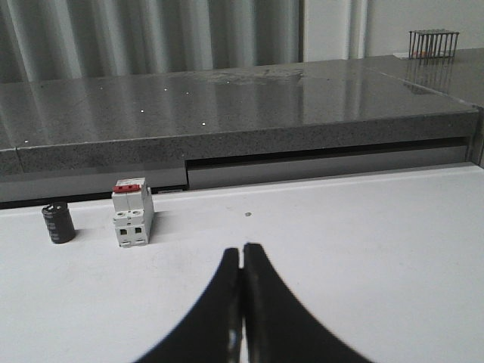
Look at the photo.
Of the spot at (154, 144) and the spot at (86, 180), the spot at (86, 180) is lower.
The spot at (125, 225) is 0.031 metres above the table.
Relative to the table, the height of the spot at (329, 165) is 0.019 metres.
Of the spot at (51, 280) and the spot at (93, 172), the spot at (51, 280) is lower.
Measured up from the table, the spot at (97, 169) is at 0.053 metres.
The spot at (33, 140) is 0.098 metres above the table.
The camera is 0.269 metres above the table.
